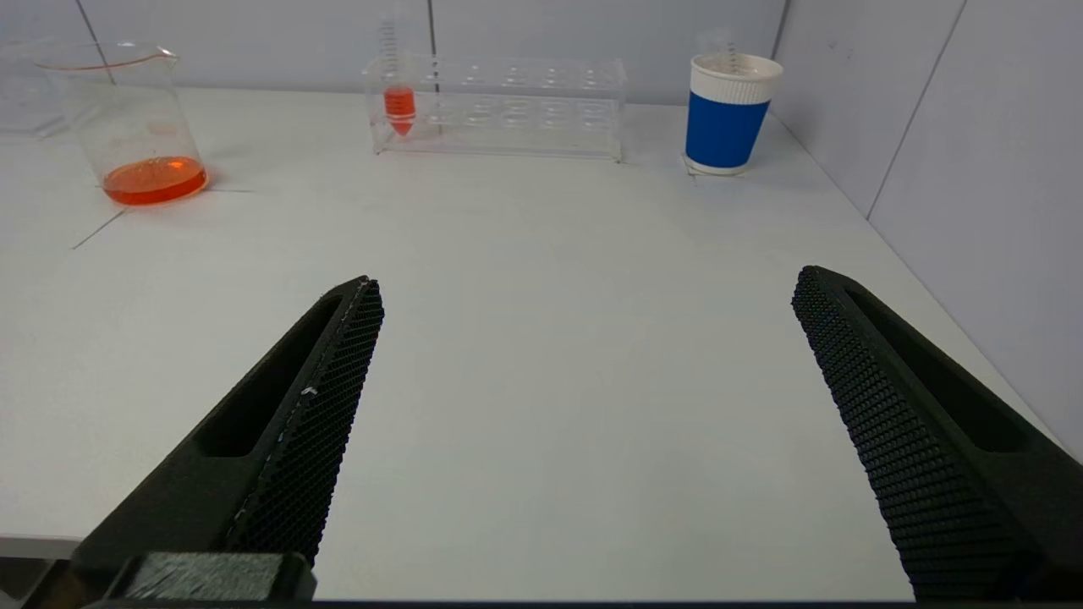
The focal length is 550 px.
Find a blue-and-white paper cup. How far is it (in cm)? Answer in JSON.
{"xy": [734, 81], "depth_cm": 44.6}
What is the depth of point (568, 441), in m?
0.266
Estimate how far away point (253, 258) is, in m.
0.381
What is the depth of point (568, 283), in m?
0.368
